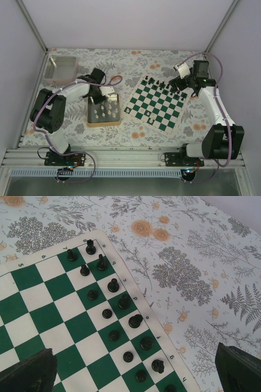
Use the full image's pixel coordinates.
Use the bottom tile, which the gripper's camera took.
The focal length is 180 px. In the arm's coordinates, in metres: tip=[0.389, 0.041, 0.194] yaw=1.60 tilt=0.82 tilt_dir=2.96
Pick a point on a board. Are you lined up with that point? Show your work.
Board: at (15, 318)
Where the gripper would land, going straight down: (115, 359)
Offset right in the image ≈ -0.149 m
Offset up in the image ≈ 0.055 m
Image right, in the arm's axes = (cos(yaw), sin(yaw)) = (cos(1.60), sin(1.60)) = (-0.029, 1.000)
Image up, in the arm's axes = (-sin(yaw), cos(yaw)) = (-1.000, -0.029)
Move = offset right · image right + offset up · image up = -0.149 · (-0.029, 1.000) + 0.055 · (-1.000, -0.029) = (-0.051, -0.151) m
Target = tip + move = (0.389, 0.041) + (-0.051, -0.151) = (0.338, -0.110) m
Length of the move = √((-0.051)² + (-0.151)²) = 0.159 m
Lined up (within 0.02 m)? 0.159 ≥ 0.02, so no
